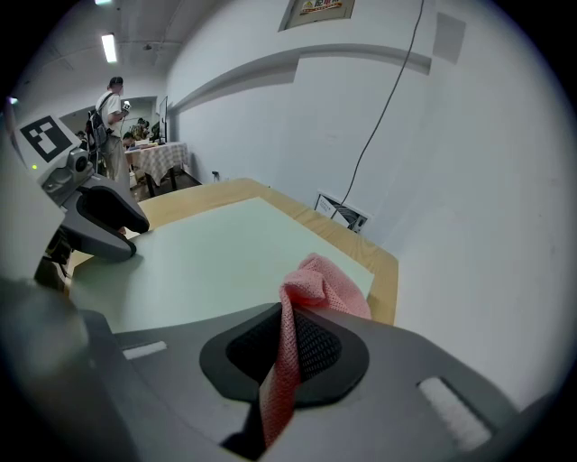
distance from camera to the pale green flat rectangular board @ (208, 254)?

The depth is 13.6 cm.

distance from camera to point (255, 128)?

The depth is 85.6 cm.

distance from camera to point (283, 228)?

The depth is 19.7 cm.

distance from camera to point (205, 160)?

The depth is 158.6 cm.

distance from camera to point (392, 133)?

The depth is 39.5 cm.

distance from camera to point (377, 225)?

The depth is 57.5 cm.

